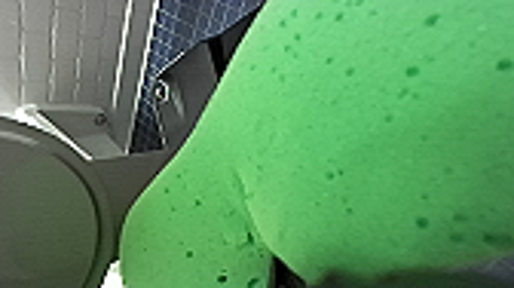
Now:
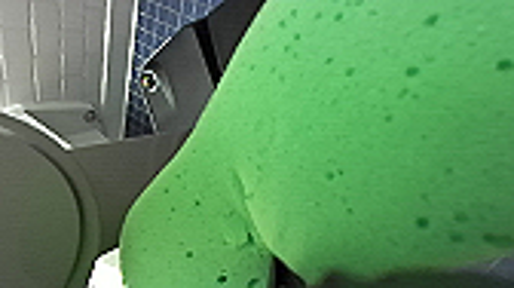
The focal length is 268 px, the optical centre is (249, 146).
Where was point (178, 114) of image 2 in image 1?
[187, 126]
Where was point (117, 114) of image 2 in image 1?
[127, 119]
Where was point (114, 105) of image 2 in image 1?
[124, 110]
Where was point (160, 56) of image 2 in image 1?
[173, 69]
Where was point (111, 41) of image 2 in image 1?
[127, 48]
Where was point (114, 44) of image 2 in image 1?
[129, 51]
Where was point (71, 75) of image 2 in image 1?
[86, 78]
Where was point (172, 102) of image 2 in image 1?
[181, 111]
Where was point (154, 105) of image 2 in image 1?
[163, 114]
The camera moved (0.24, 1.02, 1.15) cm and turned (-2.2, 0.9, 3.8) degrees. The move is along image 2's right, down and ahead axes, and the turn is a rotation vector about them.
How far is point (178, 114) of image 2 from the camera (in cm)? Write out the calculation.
In image 1: (187, 126)
Lens distortion: small
With the camera's turn undone = (187, 126) rotated by (2.2, -0.9, -3.8) degrees = (181, 120)
Disparity in y = 120 − 114 = 6 px, too small to triangulate
Depth ≈ 63.2 cm
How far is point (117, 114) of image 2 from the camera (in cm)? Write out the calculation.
In image 1: (127, 119)
Lens distortion: small
With the camera's turn undone = (127, 119) rotated by (2.2, -0.9, -3.8) degrees = (119, 117)
Disparity in y = 117 − 114 = 3 px, too small to triangulate
Depth ≈ 121.1 cm
